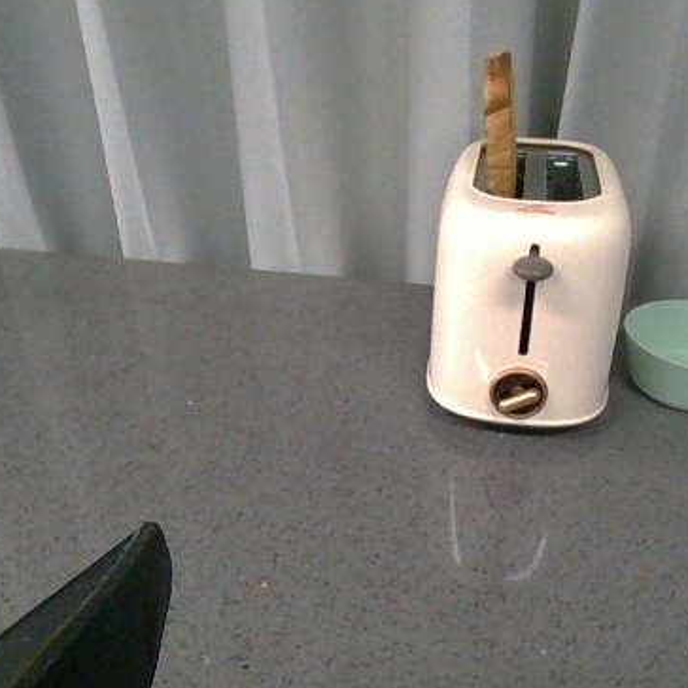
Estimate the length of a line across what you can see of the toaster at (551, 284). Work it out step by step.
Real size ≈ 12.4 cm
Endpoints: (435, 274), (623, 291)
Size in the image = √((623 - 435)² + (291 - 274)²) = 189 px
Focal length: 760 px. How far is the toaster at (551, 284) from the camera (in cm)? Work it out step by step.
Distance = focal length × real size / size in the image = 760 × 12.4 / 189 = 49.9 cm
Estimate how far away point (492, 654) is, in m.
0.384
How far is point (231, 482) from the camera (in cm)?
50.2
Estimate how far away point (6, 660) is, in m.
0.072
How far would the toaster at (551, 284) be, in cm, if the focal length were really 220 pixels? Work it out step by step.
Distance = focal length × real size / size in the image = 220 × 12.4 / 189 = 14.4 cm
